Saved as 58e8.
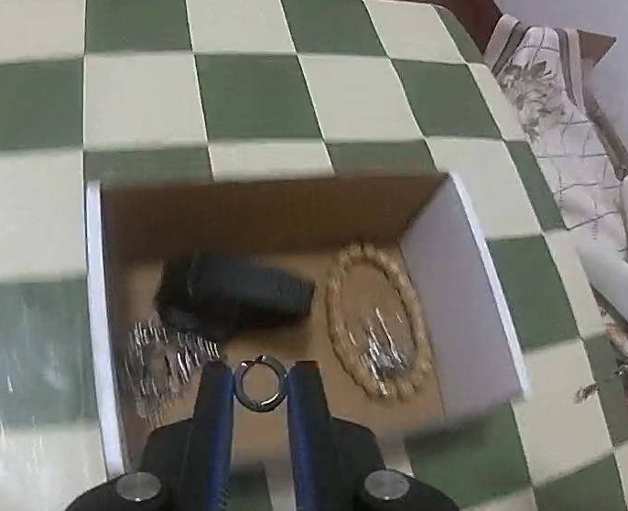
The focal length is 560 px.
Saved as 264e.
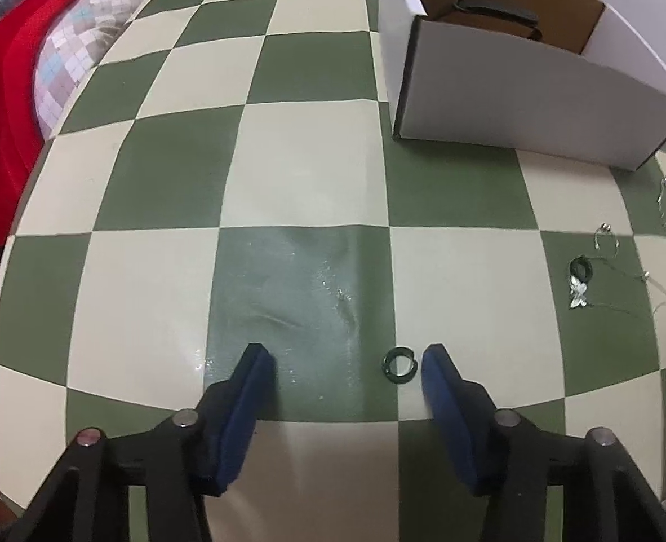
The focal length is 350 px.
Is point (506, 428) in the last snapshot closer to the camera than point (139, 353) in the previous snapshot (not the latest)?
Yes
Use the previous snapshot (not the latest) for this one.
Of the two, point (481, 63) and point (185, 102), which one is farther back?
point (481, 63)
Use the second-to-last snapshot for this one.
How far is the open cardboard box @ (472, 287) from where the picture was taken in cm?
27.3
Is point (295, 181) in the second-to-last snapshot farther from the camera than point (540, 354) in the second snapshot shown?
Yes
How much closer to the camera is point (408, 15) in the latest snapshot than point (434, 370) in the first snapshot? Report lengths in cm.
20.3
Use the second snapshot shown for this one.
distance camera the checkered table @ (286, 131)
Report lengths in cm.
16.8
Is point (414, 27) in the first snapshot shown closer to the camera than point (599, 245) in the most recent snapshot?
No
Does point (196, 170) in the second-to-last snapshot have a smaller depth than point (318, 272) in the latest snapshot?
No
